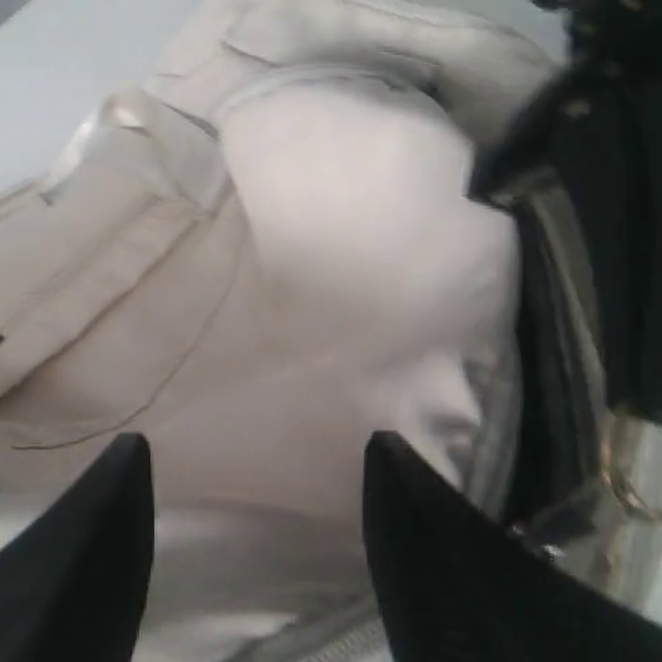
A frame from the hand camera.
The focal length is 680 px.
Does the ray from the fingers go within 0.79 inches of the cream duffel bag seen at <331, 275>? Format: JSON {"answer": false}
